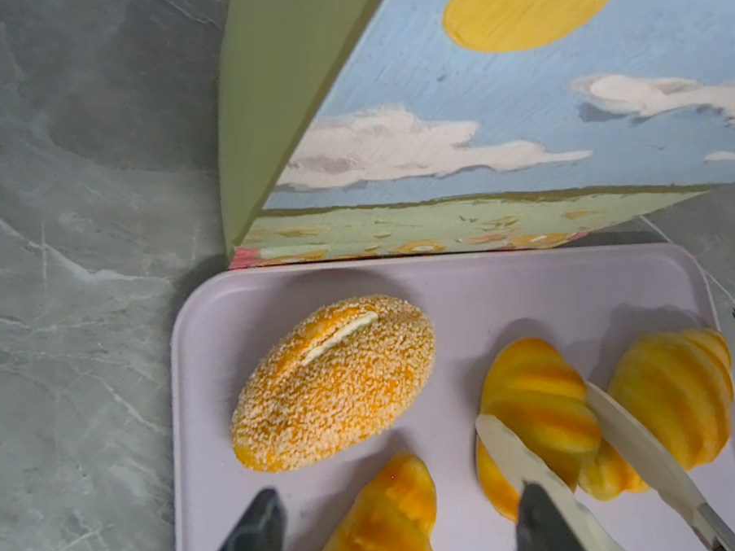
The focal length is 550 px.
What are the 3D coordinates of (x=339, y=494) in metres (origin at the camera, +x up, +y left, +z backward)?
(-0.105, 0.013, -0.304)

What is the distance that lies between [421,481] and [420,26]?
0.806 ft

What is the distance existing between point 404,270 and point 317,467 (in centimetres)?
11.2

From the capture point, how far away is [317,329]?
27.0 centimetres

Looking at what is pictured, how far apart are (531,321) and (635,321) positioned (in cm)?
9.1

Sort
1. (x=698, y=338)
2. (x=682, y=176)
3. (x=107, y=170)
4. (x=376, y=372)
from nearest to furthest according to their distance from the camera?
1. (x=682, y=176)
2. (x=376, y=372)
3. (x=107, y=170)
4. (x=698, y=338)

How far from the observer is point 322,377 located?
0.260m

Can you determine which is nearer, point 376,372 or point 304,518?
point 376,372

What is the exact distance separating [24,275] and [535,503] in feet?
0.872

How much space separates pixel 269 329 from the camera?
0.303 metres

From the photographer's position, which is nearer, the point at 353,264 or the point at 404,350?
the point at 404,350

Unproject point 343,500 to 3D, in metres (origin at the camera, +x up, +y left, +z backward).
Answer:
(-0.108, 0.011, -0.304)

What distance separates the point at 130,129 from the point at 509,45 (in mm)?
253

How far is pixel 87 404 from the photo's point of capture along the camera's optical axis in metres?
0.275

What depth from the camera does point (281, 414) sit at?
260 mm

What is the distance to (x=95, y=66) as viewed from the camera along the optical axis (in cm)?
29.8

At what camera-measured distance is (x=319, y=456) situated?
0.864 ft

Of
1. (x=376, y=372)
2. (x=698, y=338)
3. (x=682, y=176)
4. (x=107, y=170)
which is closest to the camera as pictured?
(x=682, y=176)

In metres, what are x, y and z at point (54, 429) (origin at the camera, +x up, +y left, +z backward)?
(-0.063, 0.141, -0.269)

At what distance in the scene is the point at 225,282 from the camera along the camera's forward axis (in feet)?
0.964

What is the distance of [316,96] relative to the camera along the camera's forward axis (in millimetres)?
125

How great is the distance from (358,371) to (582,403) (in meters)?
0.141

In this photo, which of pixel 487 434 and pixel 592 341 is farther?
pixel 592 341
